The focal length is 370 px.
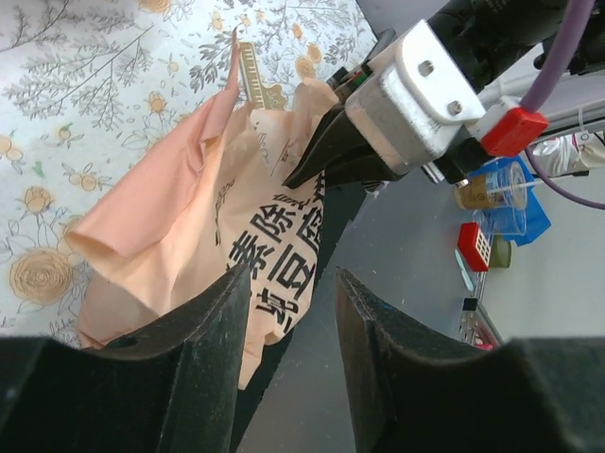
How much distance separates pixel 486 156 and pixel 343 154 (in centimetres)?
10.3

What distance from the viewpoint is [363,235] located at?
55.6 cm

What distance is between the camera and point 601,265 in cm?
208.7

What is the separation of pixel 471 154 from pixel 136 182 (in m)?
0.13

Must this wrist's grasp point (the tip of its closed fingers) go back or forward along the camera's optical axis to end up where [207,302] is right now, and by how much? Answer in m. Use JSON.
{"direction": "back", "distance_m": 0.046}

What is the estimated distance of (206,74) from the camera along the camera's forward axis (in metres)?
0.40

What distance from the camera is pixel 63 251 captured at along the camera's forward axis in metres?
0.28

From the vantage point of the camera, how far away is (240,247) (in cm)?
21.8

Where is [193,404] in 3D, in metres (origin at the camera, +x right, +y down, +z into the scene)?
(-0.020, 0.034, 0.072)

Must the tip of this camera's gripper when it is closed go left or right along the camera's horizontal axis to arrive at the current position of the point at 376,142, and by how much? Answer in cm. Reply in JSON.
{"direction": "right", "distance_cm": 3.6}

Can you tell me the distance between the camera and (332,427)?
0.46 m

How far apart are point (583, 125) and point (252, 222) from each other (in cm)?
69.2

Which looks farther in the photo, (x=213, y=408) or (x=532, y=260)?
(x=532, y=260)

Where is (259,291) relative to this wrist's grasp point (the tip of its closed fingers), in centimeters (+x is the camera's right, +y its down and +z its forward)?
(-1.9, 1.7, 6.4)

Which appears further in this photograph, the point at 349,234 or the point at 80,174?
the point at 349,234

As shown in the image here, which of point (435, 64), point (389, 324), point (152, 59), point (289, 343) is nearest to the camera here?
point (389, 324)

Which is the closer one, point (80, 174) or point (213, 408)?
point (213, 408)

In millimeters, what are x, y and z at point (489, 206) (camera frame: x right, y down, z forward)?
(410, -50, 778)

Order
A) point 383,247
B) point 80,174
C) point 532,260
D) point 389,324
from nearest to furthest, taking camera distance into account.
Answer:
1. point 389,324
2. point 80,174
3. point 383,247
4. point 532,260

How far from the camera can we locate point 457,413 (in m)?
0.04

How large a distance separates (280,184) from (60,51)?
215mm

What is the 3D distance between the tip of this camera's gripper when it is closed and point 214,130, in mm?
80

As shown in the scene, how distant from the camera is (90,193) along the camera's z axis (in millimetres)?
300

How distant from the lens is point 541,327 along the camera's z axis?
207.2 cm

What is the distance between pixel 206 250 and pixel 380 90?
102 mm

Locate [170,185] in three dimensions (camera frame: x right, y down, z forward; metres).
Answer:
(-0.052, -0.019, 0.155)

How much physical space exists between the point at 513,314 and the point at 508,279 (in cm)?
28.1
